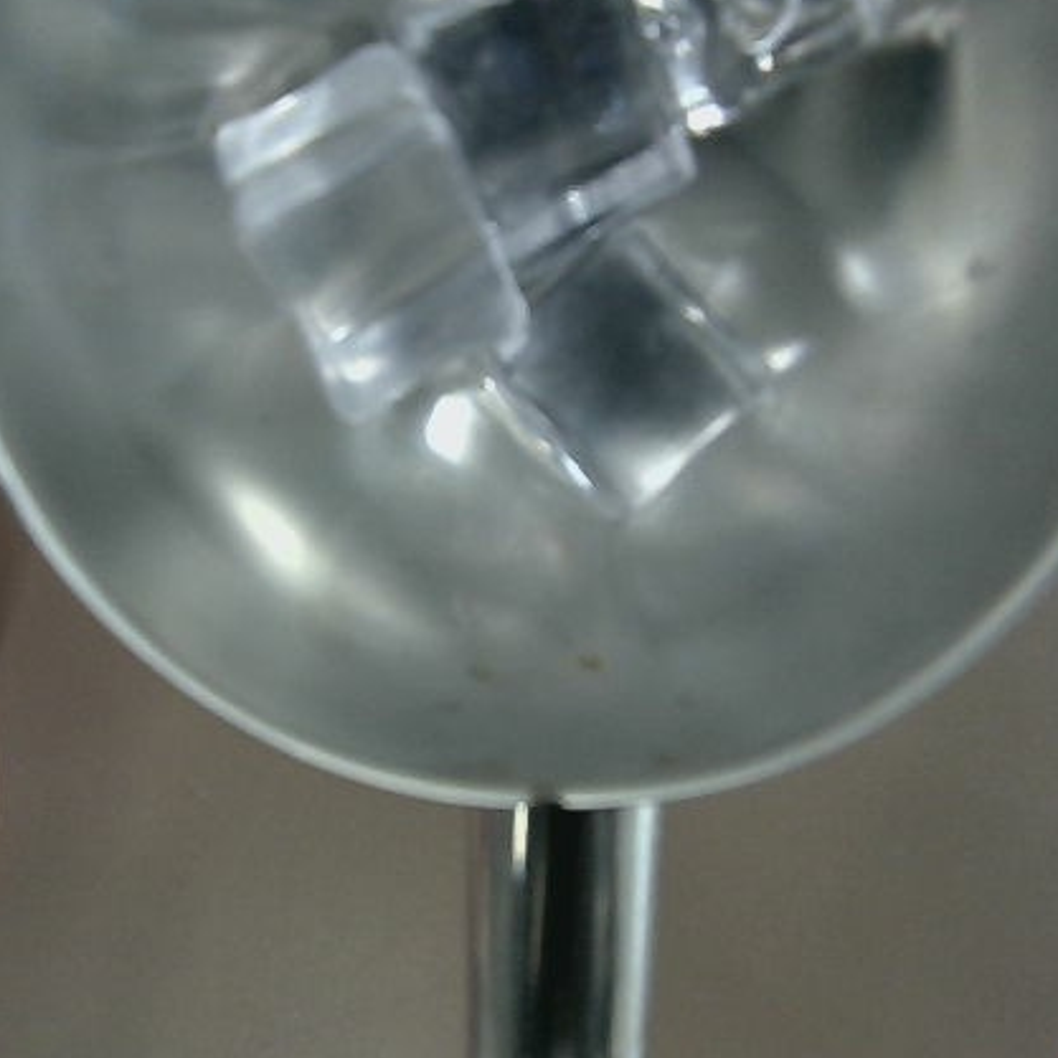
Q1. Can you confirm whether the ice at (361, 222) is wider than 70 mm?
A1. No.

Q2. Must the ice go left or right to be in the horizontal centre of the picture?
A2. right

